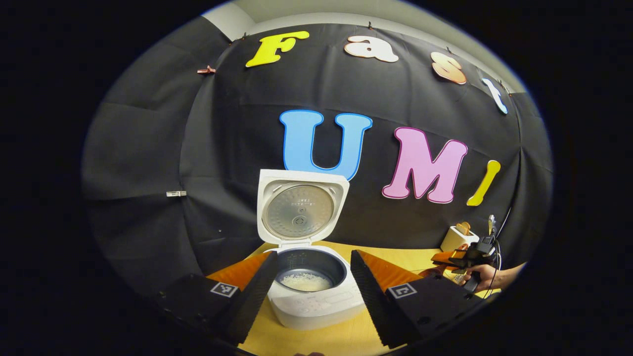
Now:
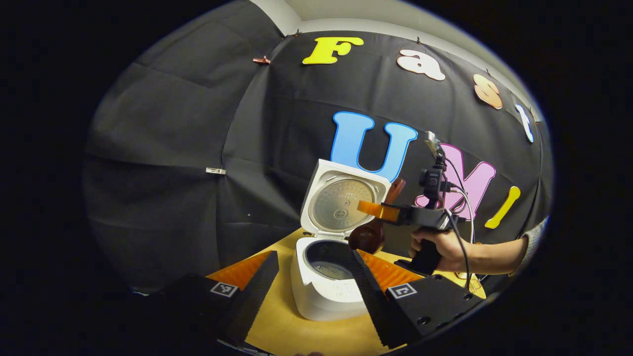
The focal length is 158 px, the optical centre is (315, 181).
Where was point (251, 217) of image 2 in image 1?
[222, 232]
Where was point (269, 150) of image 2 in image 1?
[223, 162]
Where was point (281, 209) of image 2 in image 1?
[249, 220]
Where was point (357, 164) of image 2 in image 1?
[311, 163]
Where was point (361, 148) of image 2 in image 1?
[313, 145]
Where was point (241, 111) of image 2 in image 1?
[190, 127]
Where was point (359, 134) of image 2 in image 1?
[309, 132]
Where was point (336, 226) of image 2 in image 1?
[299, 234]
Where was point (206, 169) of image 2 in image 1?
[167, 193]
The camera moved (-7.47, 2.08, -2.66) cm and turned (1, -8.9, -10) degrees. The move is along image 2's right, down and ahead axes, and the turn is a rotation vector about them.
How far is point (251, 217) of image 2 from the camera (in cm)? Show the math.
Same point in image 1: (222, 232)
Lens distortion: too large to triangulate
Depth by eye ~ 78.3 cm
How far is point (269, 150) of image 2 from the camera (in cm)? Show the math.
Same point in image 1: (223, 162)
Lens distortion: too large to triangulate
Depth by eye ~ 72.2 cm
